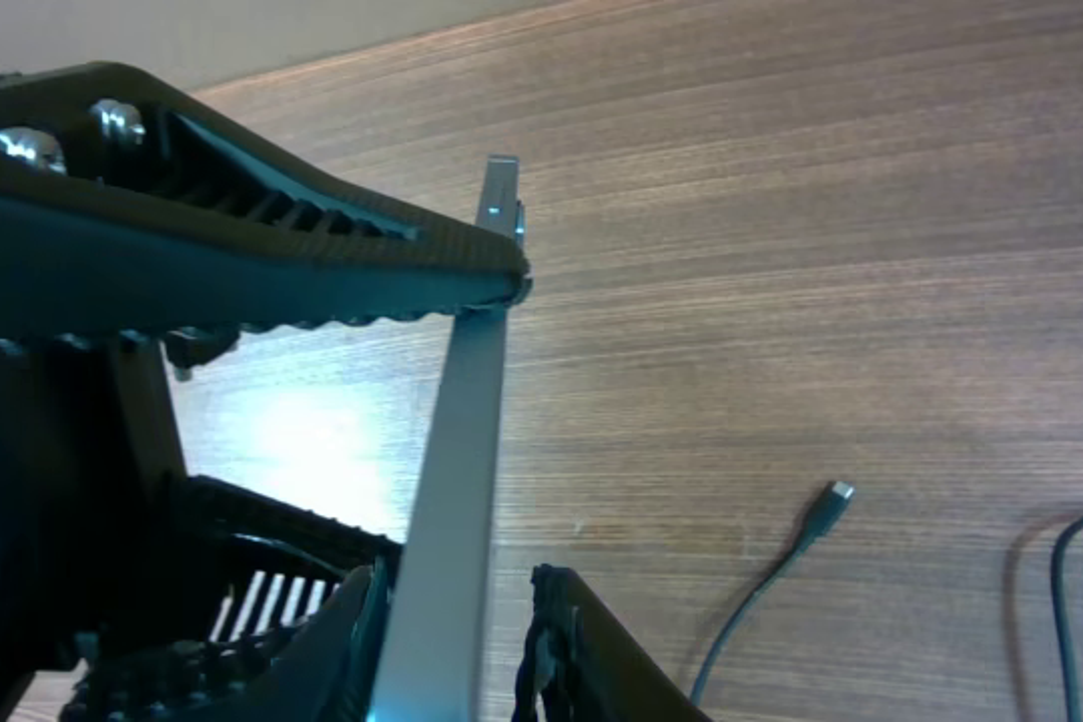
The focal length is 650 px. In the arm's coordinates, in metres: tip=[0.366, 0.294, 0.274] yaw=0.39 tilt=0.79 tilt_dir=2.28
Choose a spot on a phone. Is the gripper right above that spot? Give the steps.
Phone: pixel (470, 402)
Spot straight below the gripper: (463, 597)
Error right in the picture ~ 0.005 m
Error up in the picture ~ 0.026 m
Picture right, in the arm's axes = (cos(yaw), sin(yaw)) = (cos(0.39), sin(0.39)) = (0.925, 0.380)
Picture up, in the arm's axes = (-sin(yaw), cos(yaw)) = (-0.380, 0.925)
Move = error right * picture right + error up * picture up = 0.005 * (0.925, 0.380) + 0.026 * (-0.380, 0.925) = (-0.005, 0.026) m
Goal = tip + move = (0.366, 0.294) + (-0.005, 0.026) = (0.361, 0.320) m
Distance to move = sqrt((-0.005)**2 + 0.026**2) = 0.026 m
Lined up (within 0.02 m)? 0.026 >= 0.02, so no
